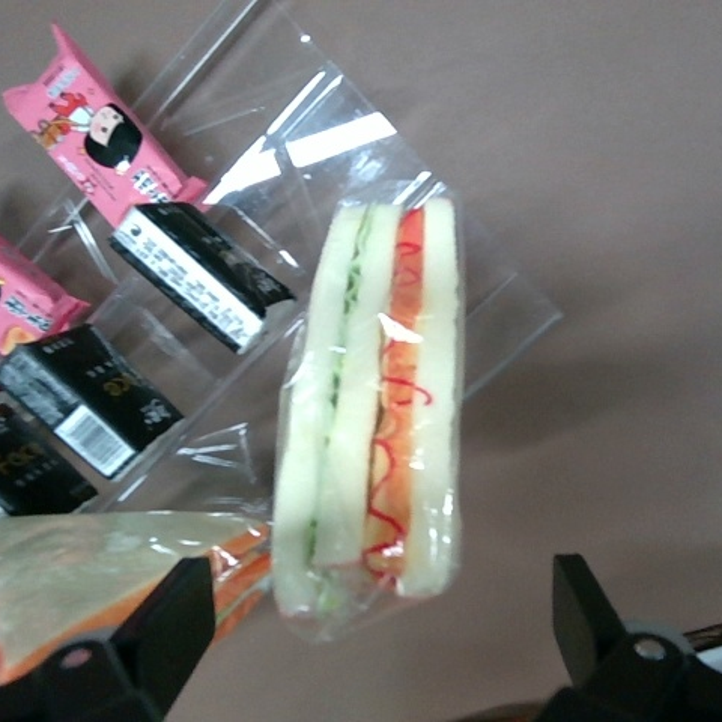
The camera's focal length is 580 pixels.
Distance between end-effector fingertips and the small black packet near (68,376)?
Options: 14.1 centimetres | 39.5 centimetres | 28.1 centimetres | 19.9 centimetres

19.9 centimetres

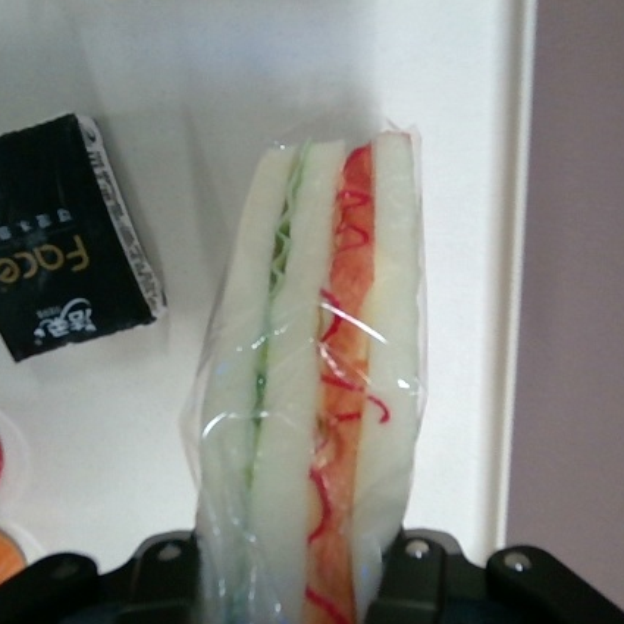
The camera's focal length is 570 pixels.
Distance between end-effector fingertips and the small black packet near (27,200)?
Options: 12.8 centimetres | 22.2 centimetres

12.8 centimetres

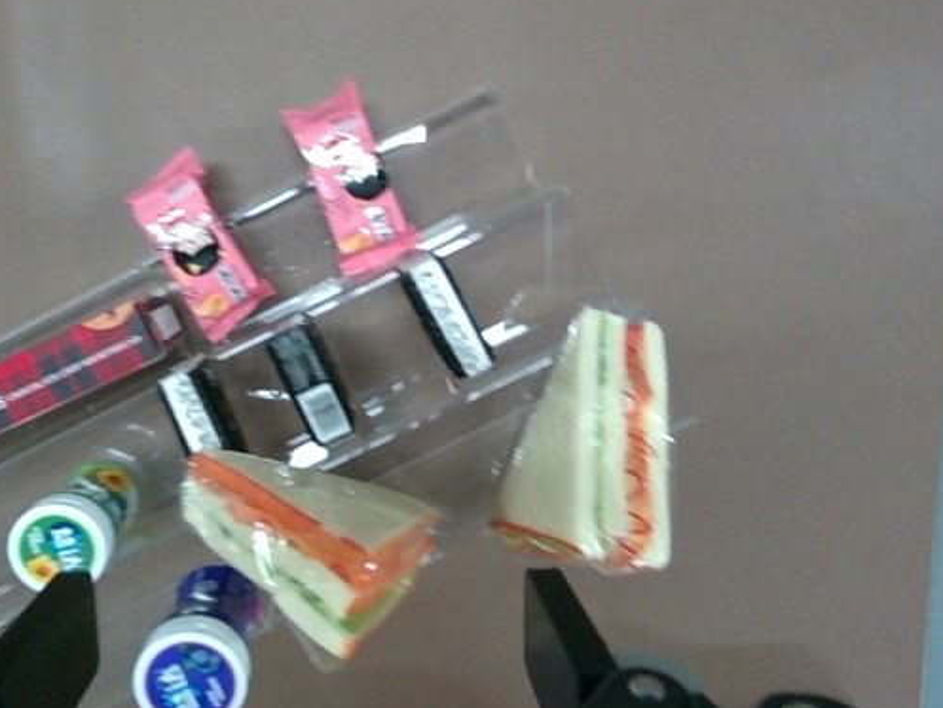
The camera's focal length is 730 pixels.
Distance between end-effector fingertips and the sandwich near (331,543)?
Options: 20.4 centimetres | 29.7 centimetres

20.4 centimetres

